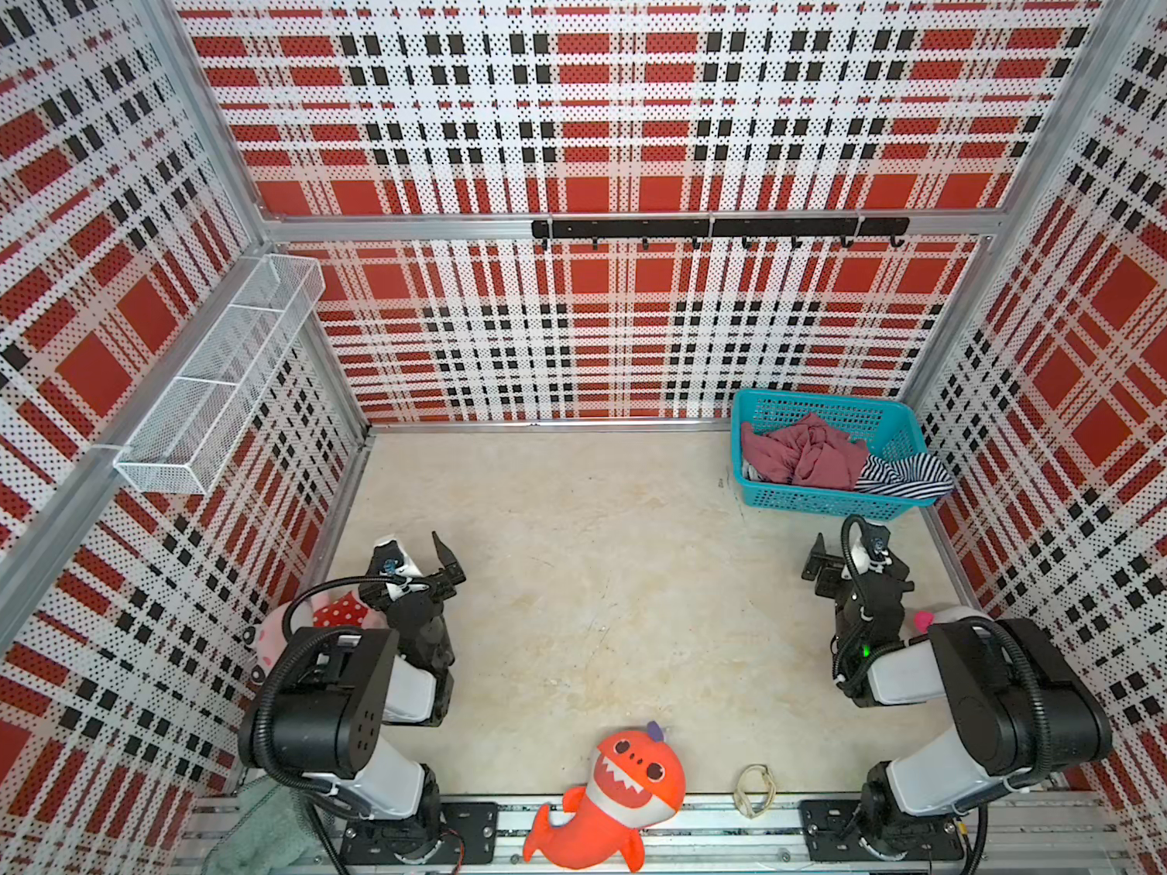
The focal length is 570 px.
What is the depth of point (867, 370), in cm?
117.9
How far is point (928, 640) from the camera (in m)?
0.539
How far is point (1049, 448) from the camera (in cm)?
85.3
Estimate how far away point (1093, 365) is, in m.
0.775
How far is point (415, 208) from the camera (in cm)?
90.9
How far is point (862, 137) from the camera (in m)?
0.831
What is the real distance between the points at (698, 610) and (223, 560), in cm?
74.2
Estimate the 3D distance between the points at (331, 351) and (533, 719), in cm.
78.9
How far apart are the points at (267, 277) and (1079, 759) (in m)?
1.156
